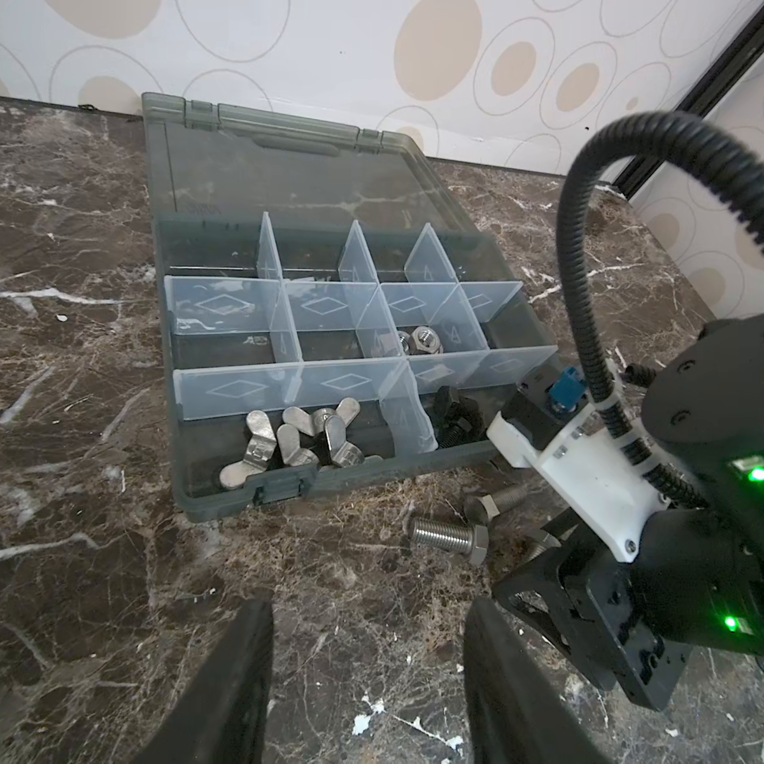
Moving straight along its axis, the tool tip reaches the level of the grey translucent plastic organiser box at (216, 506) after 10.3 cm.
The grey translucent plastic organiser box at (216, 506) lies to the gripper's left.
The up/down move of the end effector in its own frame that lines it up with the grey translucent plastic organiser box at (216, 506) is 6.2 cm down.
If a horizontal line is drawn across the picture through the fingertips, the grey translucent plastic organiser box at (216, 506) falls above it.
